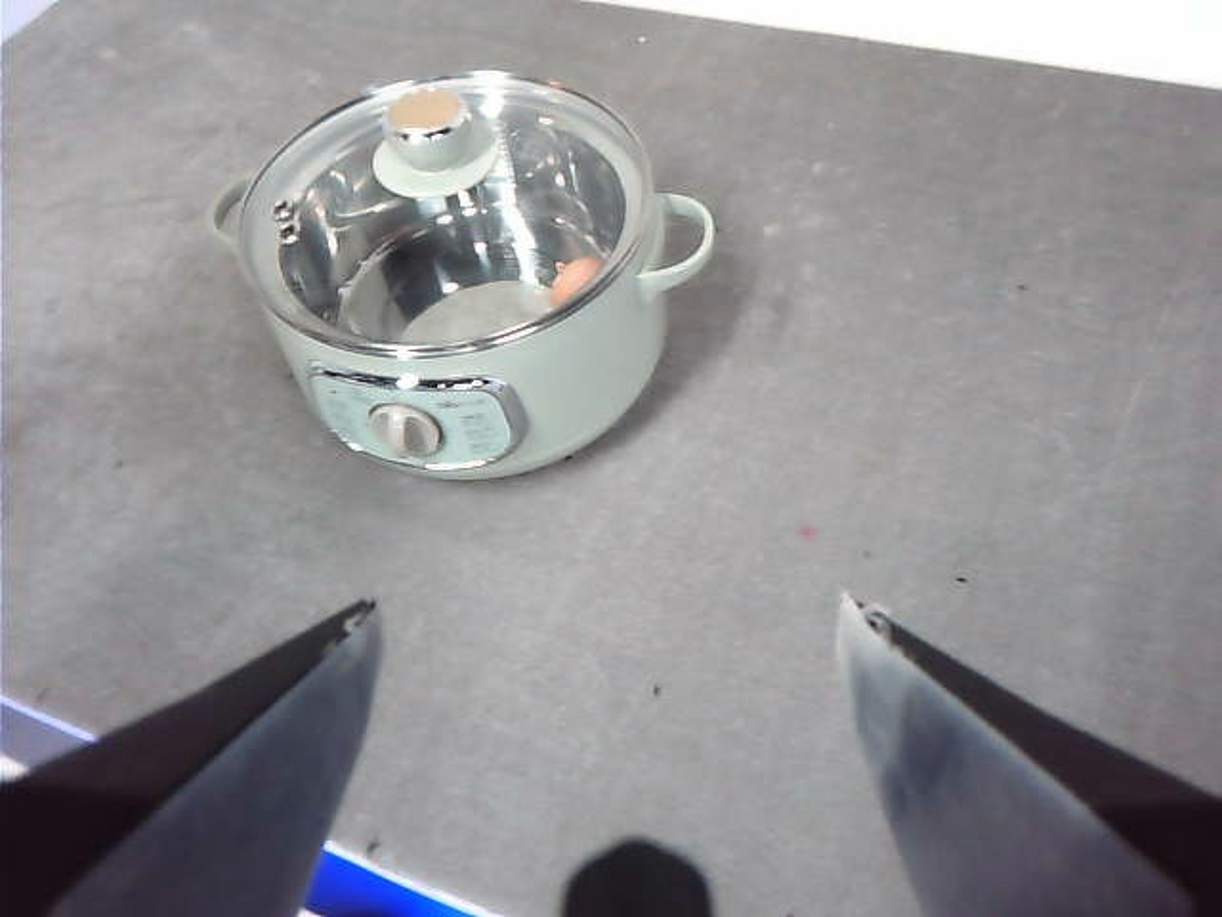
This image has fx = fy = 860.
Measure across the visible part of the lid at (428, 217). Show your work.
True size ≈ 23.9 cm
Opposite edges: (239, 244), (649, 186)
Size in the image = √((649 - 239)² + (244 - 186)²) = 414 px
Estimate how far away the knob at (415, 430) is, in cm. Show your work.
True size ≈ 3.9 cm
Opposite edges: (373, 430), (440, 430)
Size in the image = 440 - 373 = 67 px
Depth = focal length × true size / size in the image = 860 × 3.9 / 67 = 50.1 cm
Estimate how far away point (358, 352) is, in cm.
44.8
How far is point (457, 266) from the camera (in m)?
0.614
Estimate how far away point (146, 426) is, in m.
0.586
